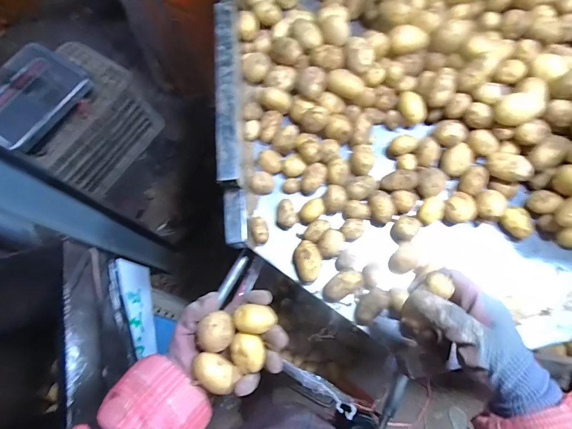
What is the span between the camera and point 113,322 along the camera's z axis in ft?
1.984

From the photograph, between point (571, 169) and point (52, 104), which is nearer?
point (571, 169)

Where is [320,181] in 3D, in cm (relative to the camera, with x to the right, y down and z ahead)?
(5.0, -4.7, 47.9)

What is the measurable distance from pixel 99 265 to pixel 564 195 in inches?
29.52

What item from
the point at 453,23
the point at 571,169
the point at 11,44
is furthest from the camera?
the point at 11,44

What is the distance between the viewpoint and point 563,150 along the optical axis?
0.427 m

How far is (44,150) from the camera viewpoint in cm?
104.1

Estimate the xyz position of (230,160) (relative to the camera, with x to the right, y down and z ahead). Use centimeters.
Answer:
(-7.3, -7.1, 43.0)

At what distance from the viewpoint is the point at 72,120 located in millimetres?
1075

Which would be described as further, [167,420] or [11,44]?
[11,44]

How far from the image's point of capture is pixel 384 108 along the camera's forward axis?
1.683 feet

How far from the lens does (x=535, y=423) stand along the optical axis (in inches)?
9.65

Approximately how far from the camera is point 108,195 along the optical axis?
1294 millimetres

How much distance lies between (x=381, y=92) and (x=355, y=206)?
0.630ft

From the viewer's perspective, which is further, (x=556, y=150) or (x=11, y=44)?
(x=11, y=44)

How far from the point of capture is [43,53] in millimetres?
1057

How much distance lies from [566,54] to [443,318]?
0.444 m

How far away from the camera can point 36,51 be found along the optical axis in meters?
1.051

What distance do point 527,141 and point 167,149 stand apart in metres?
1.274

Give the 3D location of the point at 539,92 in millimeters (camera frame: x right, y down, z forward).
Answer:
(343, -165, 446)

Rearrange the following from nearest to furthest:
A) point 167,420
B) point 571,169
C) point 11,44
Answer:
point 167,420 < point 571,169 < point 11,44

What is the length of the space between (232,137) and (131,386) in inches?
12.17

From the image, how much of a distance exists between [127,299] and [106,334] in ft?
0.364
